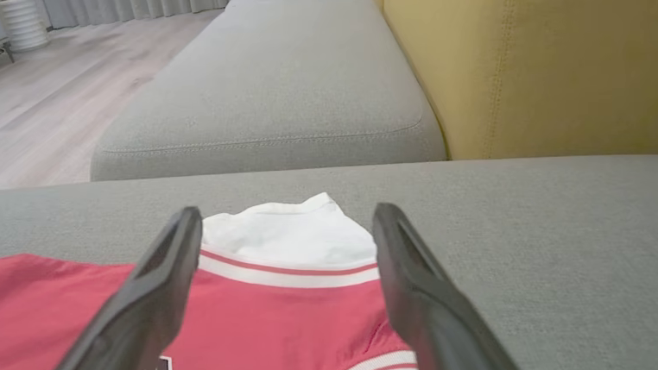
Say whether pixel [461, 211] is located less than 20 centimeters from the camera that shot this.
No

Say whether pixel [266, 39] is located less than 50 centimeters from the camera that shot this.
No

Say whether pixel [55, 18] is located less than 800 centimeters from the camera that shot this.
Yes

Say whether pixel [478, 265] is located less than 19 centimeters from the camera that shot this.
No

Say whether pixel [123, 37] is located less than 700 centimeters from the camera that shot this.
Yes

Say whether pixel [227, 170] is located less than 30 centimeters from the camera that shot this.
No

